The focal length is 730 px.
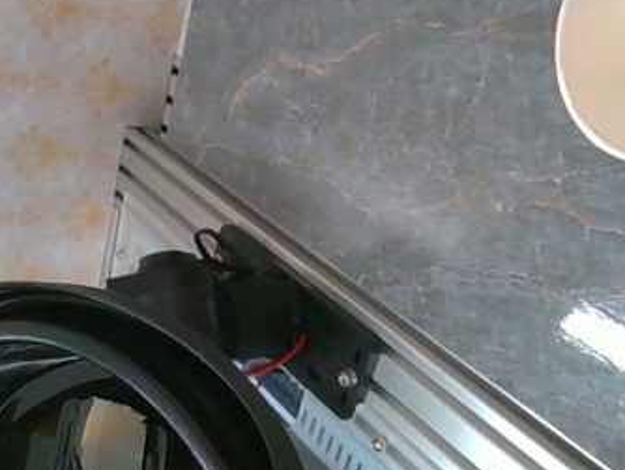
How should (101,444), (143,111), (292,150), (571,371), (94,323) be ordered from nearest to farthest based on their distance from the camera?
(94,323), (101,444), (571,371), (292,150), (143,111)

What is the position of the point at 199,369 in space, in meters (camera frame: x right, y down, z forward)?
(-0.015, 0.018, 0.099)

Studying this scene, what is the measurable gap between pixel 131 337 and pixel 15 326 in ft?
0.069

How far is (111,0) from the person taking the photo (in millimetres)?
711

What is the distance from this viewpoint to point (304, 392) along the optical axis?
56.6 centimetres

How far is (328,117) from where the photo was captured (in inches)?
21.03

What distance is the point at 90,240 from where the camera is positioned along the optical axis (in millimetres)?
809

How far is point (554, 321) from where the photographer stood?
397 millimetres

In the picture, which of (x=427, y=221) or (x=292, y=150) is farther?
(x=292, y=150)

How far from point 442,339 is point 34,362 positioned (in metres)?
0.360

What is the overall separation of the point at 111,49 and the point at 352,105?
32.8cm

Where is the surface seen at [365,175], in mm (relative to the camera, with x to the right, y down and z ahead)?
(36, -40, 506)

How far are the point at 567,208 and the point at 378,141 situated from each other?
148 millimetres

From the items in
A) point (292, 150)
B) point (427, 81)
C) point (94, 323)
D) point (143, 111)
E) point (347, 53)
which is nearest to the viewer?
point (94, 323)

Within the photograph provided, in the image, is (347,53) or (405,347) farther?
(347,53)

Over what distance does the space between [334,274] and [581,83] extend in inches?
11.28

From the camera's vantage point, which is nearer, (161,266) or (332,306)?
(161,266)

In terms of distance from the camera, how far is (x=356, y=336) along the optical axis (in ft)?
1.657

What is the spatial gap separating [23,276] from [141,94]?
0.759ft

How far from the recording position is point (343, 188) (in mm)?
524

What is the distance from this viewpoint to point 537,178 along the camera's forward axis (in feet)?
1.325

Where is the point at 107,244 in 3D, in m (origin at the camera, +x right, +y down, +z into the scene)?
(-0.230, 0.011, 0.817)

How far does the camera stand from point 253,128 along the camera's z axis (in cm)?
60.5
